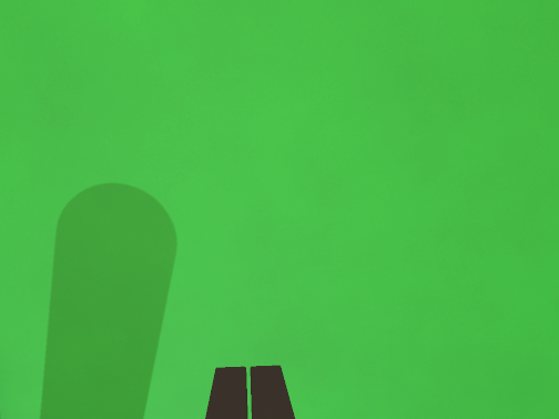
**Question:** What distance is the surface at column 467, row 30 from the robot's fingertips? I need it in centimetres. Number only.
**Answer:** 12.7

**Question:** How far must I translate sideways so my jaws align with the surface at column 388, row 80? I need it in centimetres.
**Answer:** right: 4.7

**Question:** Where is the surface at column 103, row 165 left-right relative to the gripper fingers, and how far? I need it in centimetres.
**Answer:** left: 4.8

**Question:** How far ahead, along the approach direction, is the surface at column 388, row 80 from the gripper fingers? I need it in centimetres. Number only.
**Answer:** 8.2

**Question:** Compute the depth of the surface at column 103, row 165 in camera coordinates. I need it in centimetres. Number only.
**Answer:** 18.5

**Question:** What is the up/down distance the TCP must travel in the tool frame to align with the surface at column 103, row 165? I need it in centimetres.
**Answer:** up: 2.2

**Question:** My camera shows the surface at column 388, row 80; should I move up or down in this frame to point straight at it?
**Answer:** up

